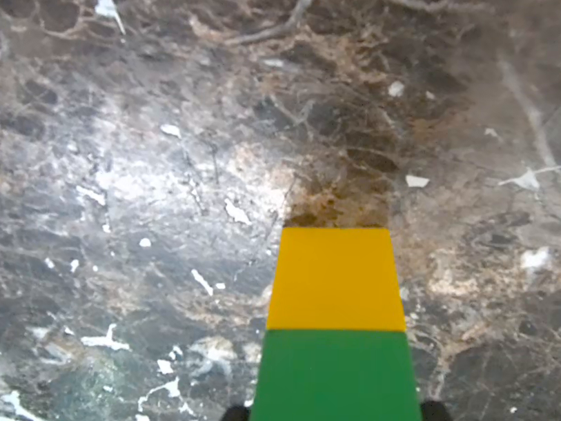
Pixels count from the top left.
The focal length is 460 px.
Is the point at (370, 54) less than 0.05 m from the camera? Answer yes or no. no
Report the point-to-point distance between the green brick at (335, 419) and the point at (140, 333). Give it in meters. That's roughly 0.096 m.
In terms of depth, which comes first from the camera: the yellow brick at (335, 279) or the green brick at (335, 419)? It looks like the green brick is nearer.
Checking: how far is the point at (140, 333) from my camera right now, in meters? That's 0.166 m.
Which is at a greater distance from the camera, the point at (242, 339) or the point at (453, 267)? I think the point at (242, 339).
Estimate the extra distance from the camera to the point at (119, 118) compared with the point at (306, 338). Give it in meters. My estimate is 0.025 m.
